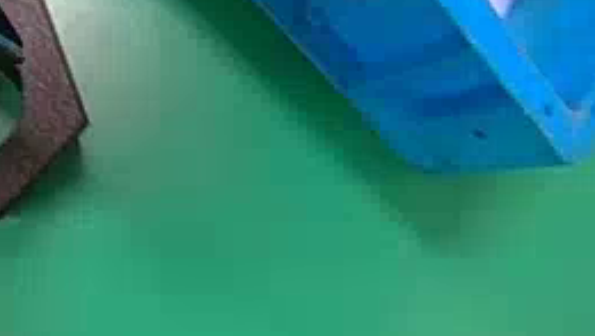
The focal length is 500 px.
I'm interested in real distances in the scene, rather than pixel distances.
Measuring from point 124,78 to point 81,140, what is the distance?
1.57 inches

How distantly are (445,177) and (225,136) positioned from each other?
0.158 meters

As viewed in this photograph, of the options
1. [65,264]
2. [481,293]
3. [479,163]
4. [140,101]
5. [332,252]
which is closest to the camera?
[65,264]

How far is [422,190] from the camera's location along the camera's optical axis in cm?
33.8

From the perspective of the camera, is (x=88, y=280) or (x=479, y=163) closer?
(x=88, y=280)

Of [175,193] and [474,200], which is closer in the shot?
[175,193]

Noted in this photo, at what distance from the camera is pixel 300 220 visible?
0.295 metres

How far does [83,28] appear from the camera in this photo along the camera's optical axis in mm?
249

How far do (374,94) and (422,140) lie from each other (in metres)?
0.038

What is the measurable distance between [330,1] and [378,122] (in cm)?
8.0

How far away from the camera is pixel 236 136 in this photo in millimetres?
282

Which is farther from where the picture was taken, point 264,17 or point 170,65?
point 264,17

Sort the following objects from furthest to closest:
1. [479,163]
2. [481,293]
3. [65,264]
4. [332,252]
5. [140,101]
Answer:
1. [481,293]
2. [332,252]
3. [479,163]
4. [140,101]
5. [65,264]

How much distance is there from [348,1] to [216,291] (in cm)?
16.6

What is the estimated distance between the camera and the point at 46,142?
20.6 cm

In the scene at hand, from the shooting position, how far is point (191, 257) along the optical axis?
0.264 metres

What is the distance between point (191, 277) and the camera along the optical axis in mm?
263

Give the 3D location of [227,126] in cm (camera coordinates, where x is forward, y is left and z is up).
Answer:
(28.0, 4.0, 2.3)

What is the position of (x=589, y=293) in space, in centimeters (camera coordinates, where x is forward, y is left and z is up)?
(40.6, -22.9, -10.0)

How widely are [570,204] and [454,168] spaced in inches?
6.32

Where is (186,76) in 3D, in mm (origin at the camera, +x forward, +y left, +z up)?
(271, 61, 50)

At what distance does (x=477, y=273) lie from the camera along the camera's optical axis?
1.163ft

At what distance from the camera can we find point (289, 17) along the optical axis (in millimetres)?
275
